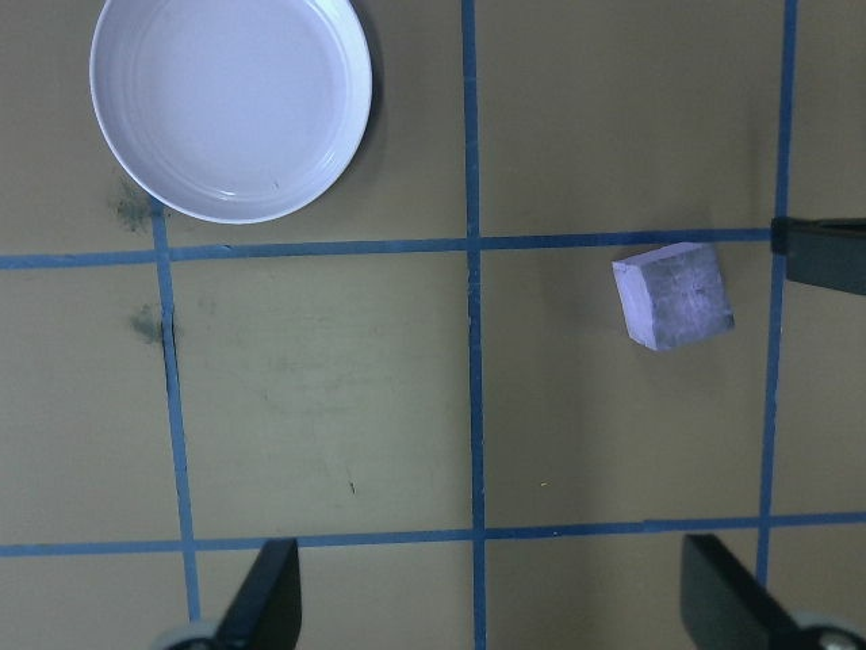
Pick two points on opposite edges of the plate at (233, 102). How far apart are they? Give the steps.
Actual size: about 19.4 cm
Opposite edges: (95, 111), (368, 111)
Size in the image = 368 - 95 = 273 px
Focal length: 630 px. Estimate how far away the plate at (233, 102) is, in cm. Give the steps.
Distance = focal length * actual size / size in the image = 630 * 19.4 / 273 = 44.8 cm
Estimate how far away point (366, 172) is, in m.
0.479
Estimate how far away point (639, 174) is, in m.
0.483
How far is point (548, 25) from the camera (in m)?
0.466
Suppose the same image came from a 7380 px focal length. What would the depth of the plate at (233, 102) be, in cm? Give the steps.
Distance = focal length * actual size / size in the image = 7380 * 19.4 / 273 = 524.4 cm
